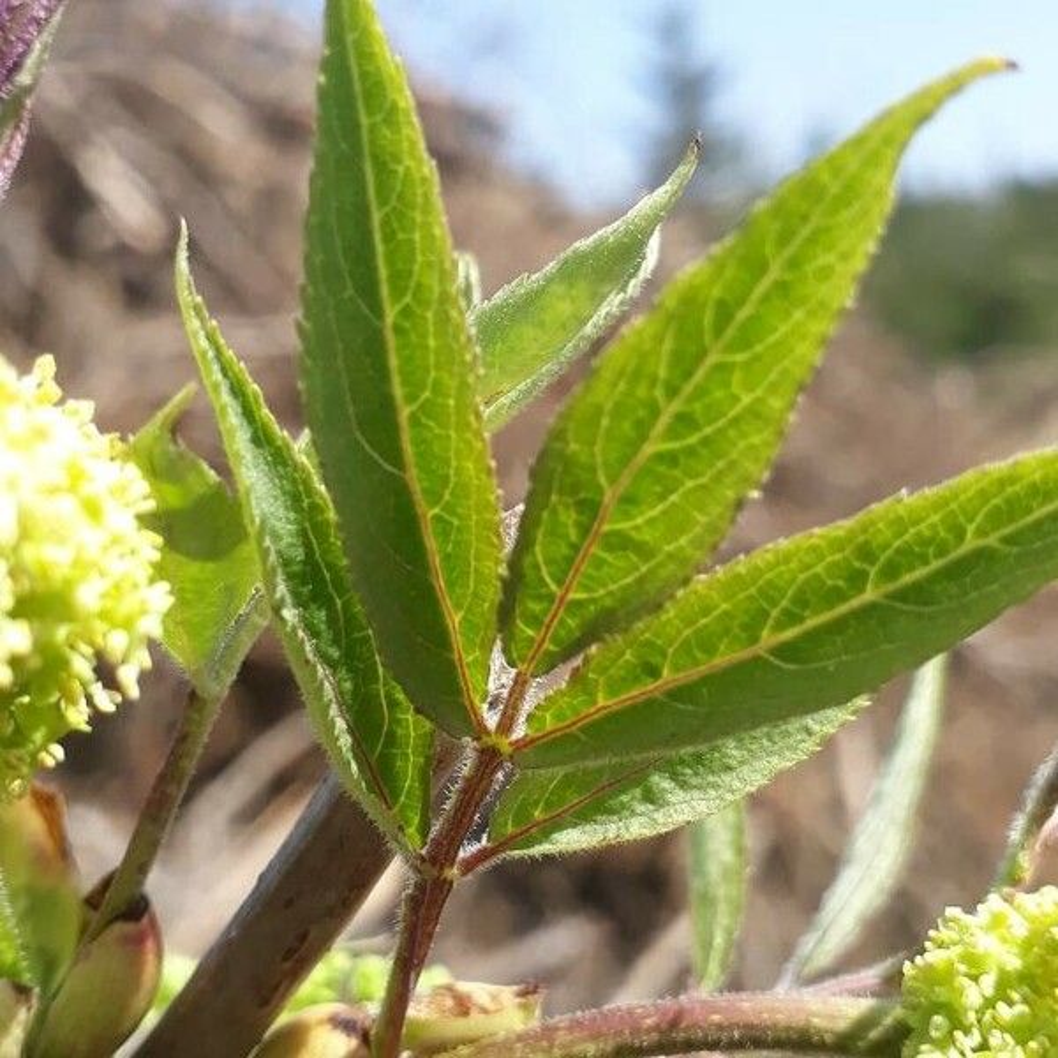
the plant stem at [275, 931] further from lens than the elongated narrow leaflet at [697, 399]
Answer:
yes
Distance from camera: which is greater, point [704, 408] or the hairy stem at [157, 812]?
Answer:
the hairy stem at [157, 812]
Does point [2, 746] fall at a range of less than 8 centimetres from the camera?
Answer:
no
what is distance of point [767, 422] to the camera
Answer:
13.8 centimetres
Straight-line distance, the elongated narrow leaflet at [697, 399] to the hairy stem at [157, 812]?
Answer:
6.6 centimetres
